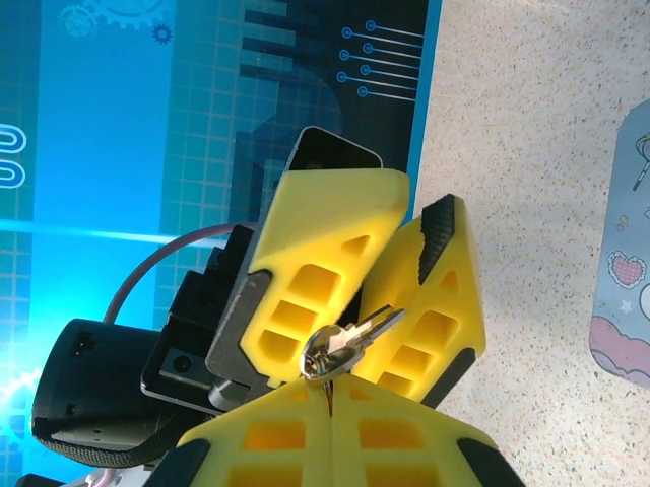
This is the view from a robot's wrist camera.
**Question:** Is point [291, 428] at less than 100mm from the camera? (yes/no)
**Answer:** Yes.

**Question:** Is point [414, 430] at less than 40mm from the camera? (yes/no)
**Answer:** No.

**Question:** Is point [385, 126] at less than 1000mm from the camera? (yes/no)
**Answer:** Yes.

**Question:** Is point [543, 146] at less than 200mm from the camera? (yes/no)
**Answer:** No.

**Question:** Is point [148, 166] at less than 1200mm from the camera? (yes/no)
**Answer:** Yes.

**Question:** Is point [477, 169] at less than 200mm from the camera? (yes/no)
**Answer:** No.

